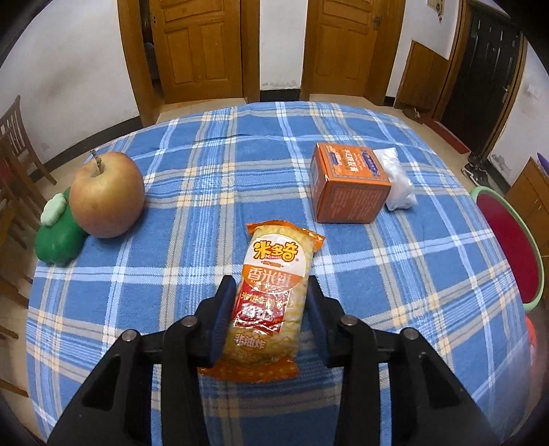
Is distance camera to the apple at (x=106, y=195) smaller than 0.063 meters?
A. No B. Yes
A. No
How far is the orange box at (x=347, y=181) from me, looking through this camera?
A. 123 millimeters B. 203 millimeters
A. 123 millimeters
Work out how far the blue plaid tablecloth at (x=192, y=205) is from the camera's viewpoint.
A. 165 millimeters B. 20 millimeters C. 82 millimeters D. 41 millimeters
A. 165 millimeters
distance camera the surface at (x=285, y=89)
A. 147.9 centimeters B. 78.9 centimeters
A. 147.9 centimeters
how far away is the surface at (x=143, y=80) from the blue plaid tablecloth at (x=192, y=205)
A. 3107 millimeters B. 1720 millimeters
B. 1720 millimeters
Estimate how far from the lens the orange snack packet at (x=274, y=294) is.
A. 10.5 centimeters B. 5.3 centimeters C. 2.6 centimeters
A. 10.5 centimeters
